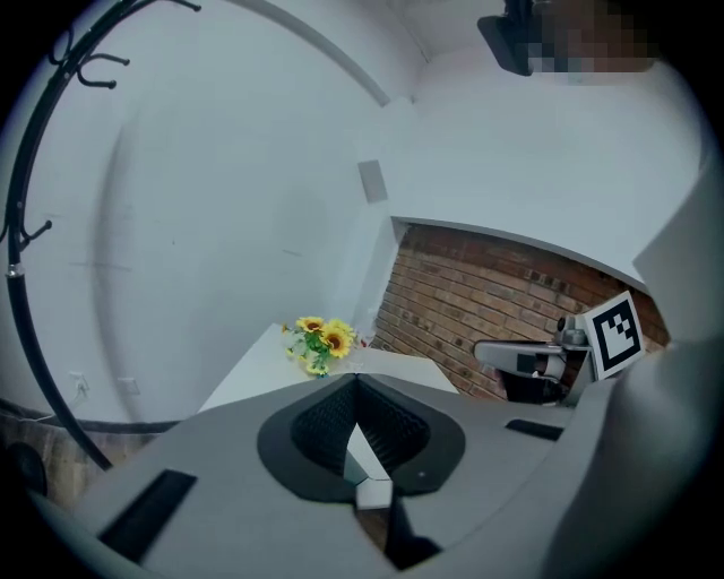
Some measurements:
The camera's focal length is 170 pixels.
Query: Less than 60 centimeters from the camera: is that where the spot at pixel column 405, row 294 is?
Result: Nope
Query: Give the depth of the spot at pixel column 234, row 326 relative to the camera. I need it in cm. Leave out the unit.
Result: 65.0
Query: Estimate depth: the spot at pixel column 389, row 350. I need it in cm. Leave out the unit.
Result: 100.0
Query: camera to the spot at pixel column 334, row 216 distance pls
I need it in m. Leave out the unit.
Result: 0.847
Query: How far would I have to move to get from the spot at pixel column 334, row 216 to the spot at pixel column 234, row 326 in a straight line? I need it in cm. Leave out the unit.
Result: 71.4
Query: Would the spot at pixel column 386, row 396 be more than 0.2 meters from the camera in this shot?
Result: Nope
